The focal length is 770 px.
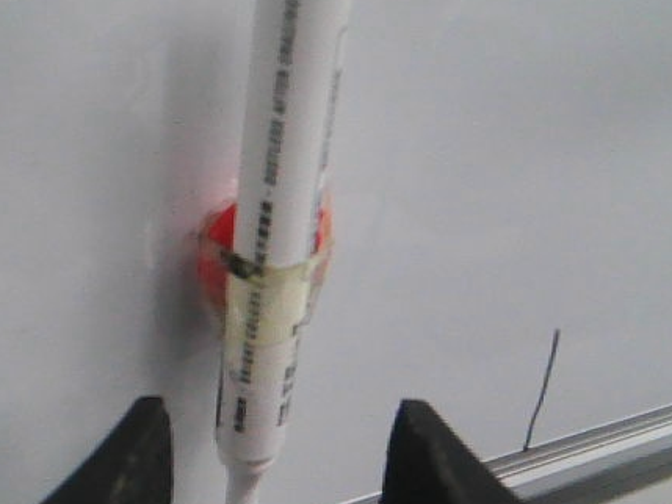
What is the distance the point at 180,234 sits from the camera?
0.496 ft

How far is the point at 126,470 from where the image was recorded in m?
0.09

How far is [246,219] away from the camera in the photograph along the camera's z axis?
135 millimetres

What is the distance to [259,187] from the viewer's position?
13.1 cm

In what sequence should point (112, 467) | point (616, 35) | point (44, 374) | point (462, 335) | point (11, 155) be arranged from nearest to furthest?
1. point (112, 467)
2. point (11, 155)
3. point (44, 374)
4. point (616, 35)
5. point (462, 335)

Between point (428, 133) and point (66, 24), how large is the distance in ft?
0.28

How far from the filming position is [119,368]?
0.523 feet

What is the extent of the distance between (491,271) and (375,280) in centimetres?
3.8

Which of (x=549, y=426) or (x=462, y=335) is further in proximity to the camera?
(x=549, y=426)

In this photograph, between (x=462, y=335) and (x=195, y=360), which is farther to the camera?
(x=462, y=335)

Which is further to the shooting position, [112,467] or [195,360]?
[195,360]

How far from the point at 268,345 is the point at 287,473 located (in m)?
0.07

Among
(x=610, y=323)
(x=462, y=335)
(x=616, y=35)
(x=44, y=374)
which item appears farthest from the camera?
(x=610, y=323)

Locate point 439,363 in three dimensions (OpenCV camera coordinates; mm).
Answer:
(28, 31, 216)

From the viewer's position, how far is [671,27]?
0.663 ft

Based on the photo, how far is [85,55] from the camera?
0.13 metres

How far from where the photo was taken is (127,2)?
0.12 metres

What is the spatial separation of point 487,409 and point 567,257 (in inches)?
2.03

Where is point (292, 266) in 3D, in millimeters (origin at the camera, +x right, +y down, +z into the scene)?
(-8, 3, 139)

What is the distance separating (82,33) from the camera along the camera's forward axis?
4.88 inches

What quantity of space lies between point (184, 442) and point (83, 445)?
0.02 meters

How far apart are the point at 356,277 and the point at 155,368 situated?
5.1cm

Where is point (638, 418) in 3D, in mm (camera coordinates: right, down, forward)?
(108, 60, 289)
